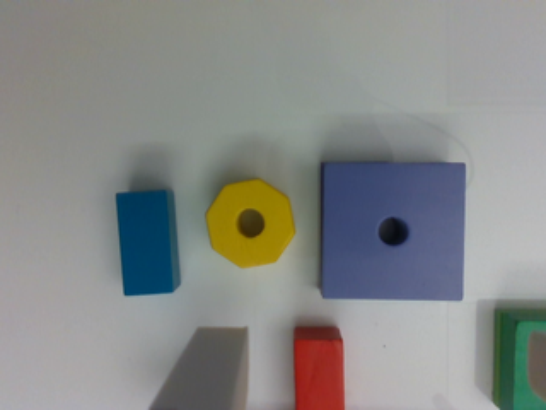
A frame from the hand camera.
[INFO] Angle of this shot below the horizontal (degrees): 88
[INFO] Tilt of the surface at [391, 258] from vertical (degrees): 90
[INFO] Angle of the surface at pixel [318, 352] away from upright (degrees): 89
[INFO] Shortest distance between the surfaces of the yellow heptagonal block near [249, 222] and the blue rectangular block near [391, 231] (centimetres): 1.6
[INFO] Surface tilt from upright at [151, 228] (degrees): 88
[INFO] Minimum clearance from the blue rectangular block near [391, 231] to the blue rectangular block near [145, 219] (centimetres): 8.4
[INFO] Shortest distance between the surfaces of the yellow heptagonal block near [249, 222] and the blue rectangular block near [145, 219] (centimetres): 2.1
